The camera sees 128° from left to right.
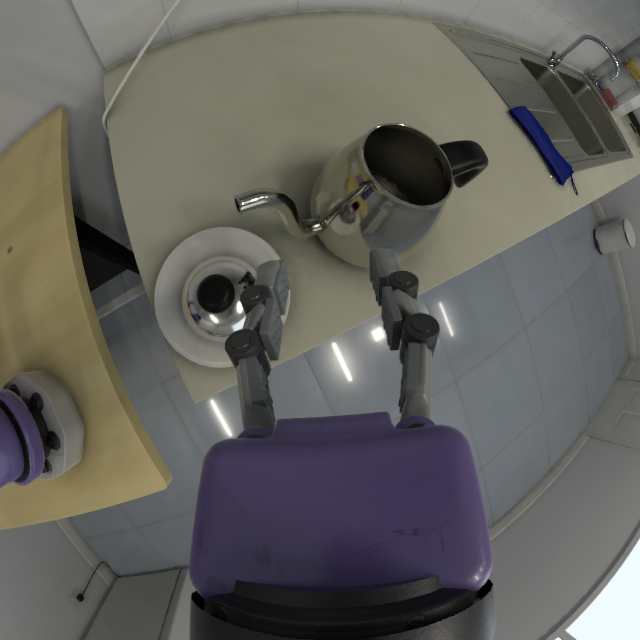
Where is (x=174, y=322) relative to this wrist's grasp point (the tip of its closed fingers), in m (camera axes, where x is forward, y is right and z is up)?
(0.150, -0.160, -0.019)

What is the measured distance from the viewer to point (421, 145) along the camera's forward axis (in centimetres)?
23.8

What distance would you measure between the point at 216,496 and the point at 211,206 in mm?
326

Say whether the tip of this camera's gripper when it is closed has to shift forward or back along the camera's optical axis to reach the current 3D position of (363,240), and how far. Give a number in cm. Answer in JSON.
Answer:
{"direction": "forward", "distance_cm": 13.0}

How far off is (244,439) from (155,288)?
0.889 feet

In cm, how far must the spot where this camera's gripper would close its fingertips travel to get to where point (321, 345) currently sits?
105.9

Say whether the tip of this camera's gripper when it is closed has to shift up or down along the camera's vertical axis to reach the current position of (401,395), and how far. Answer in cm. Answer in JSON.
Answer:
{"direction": "down", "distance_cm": 4.0}

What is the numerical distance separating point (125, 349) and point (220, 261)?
107.5 centimetres

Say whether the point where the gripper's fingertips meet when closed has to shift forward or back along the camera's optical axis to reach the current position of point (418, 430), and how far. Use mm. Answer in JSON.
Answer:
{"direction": "back", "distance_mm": 72}

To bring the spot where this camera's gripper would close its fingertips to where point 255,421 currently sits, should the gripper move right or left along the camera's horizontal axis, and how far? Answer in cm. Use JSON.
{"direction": "left", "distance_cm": 2.3}

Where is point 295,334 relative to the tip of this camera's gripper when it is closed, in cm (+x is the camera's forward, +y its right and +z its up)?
(18.7, -3.1, -3.2)

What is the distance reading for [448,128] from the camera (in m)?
0.371

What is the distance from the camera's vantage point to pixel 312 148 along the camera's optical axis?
1.080 feet

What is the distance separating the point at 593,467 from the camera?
45.19 inches

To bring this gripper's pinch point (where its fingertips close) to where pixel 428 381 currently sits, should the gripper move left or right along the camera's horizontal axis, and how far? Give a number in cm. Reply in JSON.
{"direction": "right", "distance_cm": 2.9}

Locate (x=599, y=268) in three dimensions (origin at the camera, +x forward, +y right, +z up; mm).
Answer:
(1613, 2422, 446)

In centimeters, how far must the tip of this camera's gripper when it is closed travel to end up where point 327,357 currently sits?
106.8

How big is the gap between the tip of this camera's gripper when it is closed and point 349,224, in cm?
14.2

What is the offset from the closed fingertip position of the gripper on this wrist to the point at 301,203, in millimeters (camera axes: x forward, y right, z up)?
(194, -26, 123)

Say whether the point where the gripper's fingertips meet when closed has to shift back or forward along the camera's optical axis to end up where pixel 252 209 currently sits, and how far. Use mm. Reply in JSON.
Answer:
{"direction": "forward", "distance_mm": 46}
